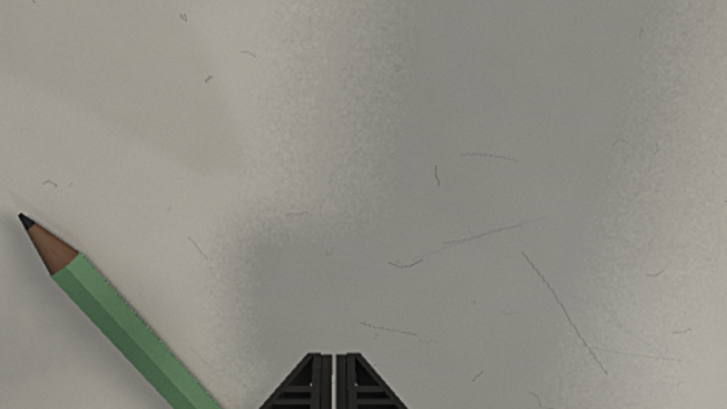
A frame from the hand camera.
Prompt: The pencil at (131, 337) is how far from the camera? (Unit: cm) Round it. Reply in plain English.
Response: 18 cm.

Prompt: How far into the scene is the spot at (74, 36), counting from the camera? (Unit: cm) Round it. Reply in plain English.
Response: Close to 16 cm.

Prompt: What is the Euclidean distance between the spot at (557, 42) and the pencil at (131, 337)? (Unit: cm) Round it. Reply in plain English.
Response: I get 13 cm.

